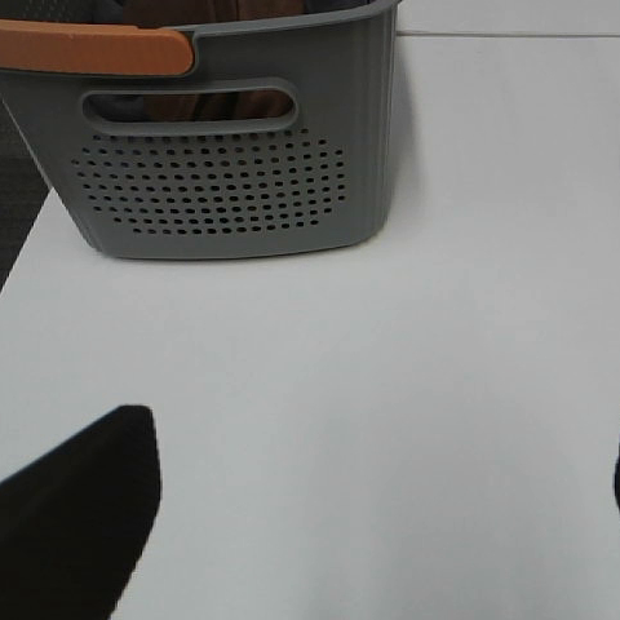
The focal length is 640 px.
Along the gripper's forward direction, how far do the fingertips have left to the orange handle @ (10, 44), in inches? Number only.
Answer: 9.6
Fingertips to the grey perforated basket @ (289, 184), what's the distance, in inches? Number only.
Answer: 12.5
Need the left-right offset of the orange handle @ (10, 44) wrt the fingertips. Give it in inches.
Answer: left 7.3
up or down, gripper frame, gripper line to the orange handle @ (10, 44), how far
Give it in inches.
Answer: up 2.7
